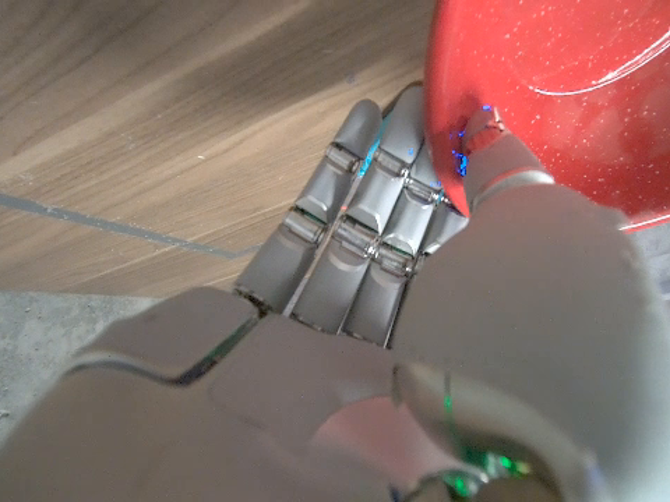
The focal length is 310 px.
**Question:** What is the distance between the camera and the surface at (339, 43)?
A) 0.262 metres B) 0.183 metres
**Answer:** B) 0.183 metres

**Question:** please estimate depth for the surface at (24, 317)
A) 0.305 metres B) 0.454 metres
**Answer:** B) 0.454 metres

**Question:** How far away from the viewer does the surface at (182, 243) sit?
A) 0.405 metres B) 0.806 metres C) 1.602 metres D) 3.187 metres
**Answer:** A) 0.405 metres

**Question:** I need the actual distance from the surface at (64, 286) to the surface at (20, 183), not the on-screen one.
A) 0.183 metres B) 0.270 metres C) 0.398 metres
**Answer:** B) 0.270 metres

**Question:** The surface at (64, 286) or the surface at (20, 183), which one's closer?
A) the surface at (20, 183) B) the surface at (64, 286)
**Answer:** A) the surface at (20, 183)

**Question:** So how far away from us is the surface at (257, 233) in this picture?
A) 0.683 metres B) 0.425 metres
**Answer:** B) 0.425 metres

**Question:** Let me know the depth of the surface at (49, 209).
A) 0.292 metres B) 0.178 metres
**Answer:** A) 0.292 metres

